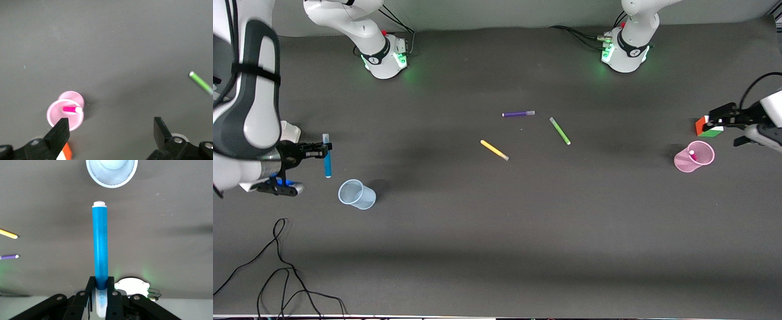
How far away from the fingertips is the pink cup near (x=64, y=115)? 32.7 centimeters
